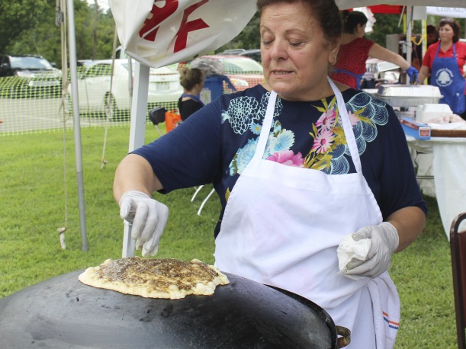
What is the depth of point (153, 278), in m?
1.325
